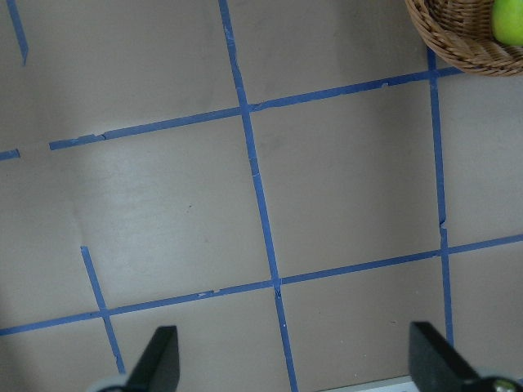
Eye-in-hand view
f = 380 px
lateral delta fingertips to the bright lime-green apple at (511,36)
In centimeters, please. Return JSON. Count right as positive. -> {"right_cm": 25.3}
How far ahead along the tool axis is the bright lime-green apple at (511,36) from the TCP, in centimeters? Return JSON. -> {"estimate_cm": 26.0}
